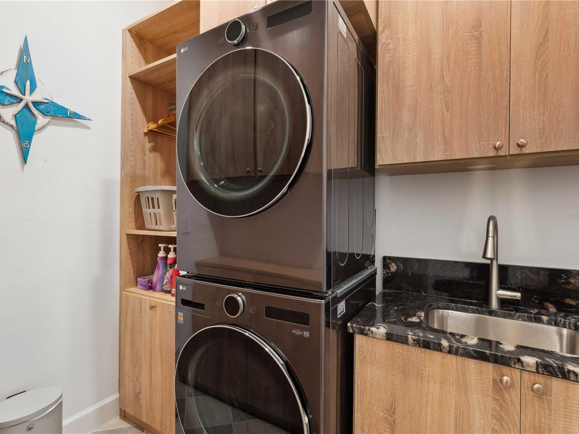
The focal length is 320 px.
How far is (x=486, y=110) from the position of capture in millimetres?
1146

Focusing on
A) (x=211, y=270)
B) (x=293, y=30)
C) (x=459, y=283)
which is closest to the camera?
(x=293, y=30)

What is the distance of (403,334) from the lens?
1.02 metres

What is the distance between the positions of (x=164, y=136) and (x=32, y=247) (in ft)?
3.44

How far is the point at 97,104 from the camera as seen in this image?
1861 millimetres

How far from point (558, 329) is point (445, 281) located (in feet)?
1.37

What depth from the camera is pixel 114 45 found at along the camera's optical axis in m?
1.95

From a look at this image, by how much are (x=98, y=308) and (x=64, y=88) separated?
128cm

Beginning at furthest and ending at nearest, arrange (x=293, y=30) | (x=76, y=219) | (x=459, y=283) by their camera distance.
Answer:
1. (x=76, y=219)
2. (x=459, y=283)
3. (x=293, y=30)

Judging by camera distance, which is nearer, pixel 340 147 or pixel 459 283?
pixel 340 147

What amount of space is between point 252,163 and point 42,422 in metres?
1.56

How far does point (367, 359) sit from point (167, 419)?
1243mm

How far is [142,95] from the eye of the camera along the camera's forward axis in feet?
6.78

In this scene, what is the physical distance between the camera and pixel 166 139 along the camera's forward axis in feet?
7.34

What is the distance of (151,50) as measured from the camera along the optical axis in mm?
2139

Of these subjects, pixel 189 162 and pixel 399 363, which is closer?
pixel 399 363

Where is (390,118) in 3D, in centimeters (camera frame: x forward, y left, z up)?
(130, -41, 40)

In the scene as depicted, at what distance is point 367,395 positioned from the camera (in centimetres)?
108

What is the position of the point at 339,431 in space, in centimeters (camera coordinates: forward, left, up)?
(107, -16, -72)

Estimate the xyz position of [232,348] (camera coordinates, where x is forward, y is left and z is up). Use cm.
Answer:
(111, 20, -46)

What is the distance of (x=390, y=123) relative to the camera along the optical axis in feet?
4.27

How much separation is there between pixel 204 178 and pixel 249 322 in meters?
0.54

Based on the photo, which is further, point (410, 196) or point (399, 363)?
point (410, 196)
